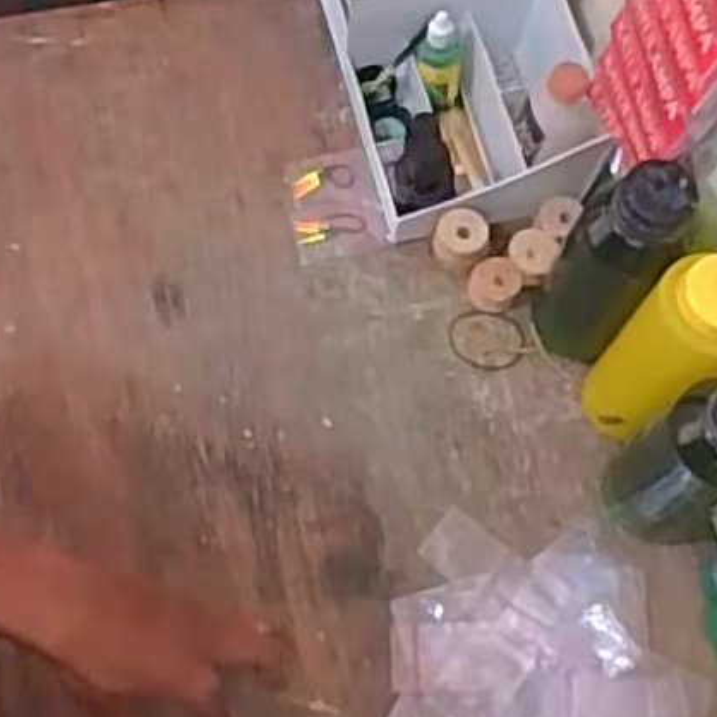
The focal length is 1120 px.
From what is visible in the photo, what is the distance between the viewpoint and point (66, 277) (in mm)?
758

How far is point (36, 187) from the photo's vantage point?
77.5 centimetres

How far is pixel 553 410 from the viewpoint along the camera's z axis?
0.74 meters

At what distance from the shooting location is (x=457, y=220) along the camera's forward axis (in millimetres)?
741

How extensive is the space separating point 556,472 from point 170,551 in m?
0.25

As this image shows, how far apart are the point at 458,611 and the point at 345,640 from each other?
7.1 cm

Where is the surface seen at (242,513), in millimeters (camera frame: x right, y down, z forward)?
(-73, 97, 712)

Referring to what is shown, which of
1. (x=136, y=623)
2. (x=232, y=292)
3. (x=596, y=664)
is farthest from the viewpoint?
(x=232, y=292)

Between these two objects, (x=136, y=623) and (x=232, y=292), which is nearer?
(x=136, y=623)

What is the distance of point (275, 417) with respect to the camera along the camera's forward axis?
733 mm

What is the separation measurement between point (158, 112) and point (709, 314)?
1.396ft

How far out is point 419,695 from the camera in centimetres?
67.5

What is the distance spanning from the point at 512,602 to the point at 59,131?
0.45m

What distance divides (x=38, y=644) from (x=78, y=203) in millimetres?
347

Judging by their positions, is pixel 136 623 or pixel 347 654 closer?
pixel 136 623

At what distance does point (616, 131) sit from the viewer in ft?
2.26

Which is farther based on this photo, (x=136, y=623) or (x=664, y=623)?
(x=664, y=623)

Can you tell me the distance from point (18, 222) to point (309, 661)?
1.165ft

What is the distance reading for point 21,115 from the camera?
79.2 centimetres

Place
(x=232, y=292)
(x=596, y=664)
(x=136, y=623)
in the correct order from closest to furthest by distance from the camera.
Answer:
(x=136, y=623), (x=596, y=664), (x=232, y=292)

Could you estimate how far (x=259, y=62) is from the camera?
2.683 feet

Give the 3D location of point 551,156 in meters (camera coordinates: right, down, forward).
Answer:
(0.123, -0.129, 0.713)

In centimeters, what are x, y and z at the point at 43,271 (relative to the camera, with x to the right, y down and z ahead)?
(-21.6, -6.0, 75.7)
